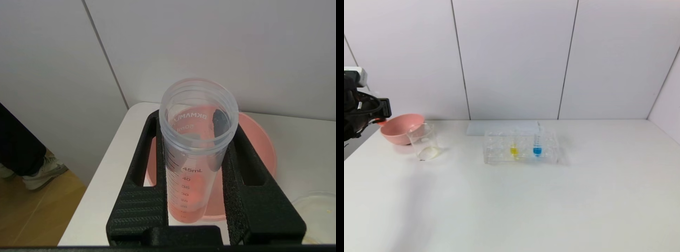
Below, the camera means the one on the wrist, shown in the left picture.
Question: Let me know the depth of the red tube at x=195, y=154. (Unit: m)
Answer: 0.094 m

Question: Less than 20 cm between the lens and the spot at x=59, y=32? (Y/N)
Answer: N

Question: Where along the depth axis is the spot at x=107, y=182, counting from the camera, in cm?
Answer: 34.5 cm

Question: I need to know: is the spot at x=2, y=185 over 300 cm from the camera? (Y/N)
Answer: N

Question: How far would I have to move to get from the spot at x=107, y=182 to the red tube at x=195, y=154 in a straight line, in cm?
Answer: 28.1 cm

